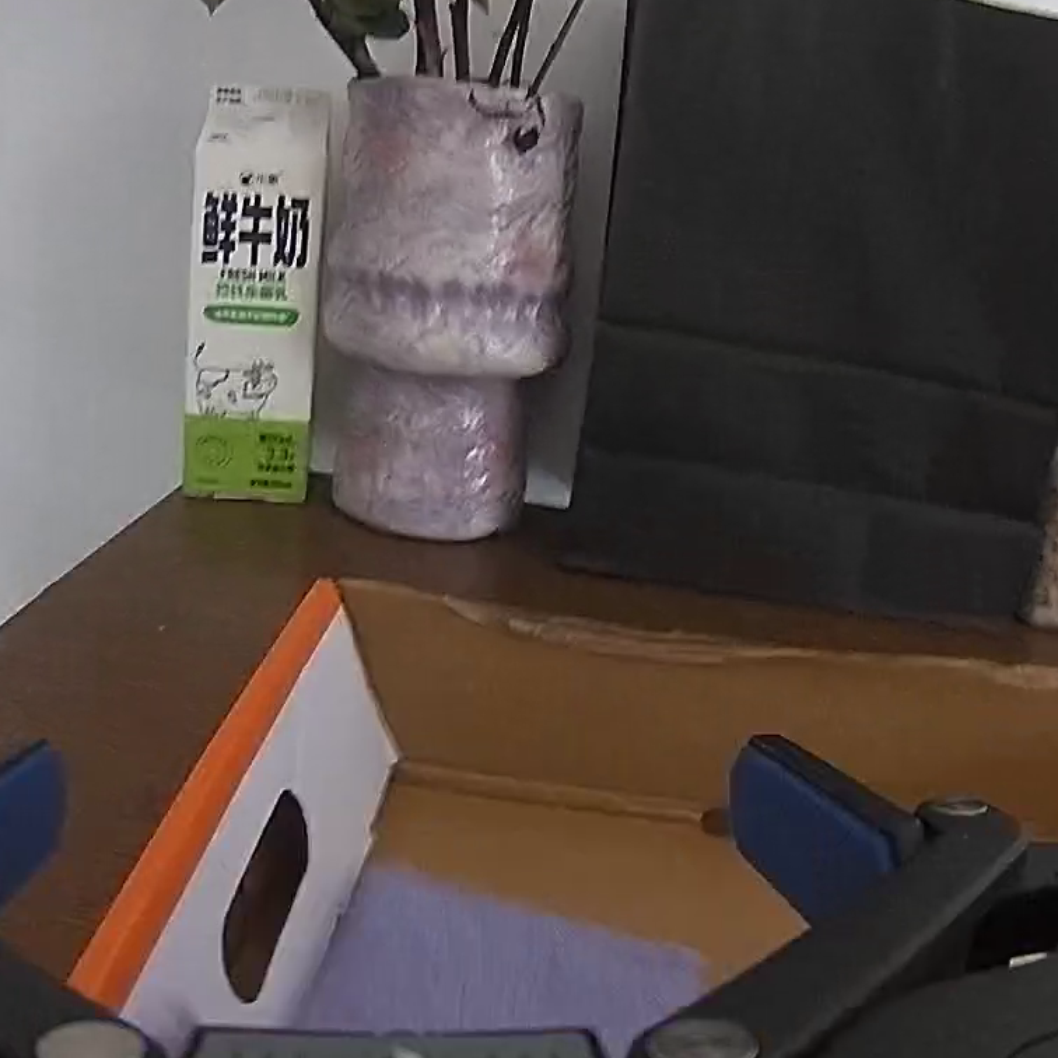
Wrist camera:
From the viewpoint of someone looking out from the camera, is the black paper bag at pixel (855, 185) on their left or right?
Answer: Right
Suppose the image were accidentally flipped left-to-right. On which side of centre would the milk carton at pixel (265, 147) then be, right or left?
Answer: Right
After a top-bottom mirror of this image, would the black paper bag at pixel (855, 185) sit in the left or right half?
Answer: Right
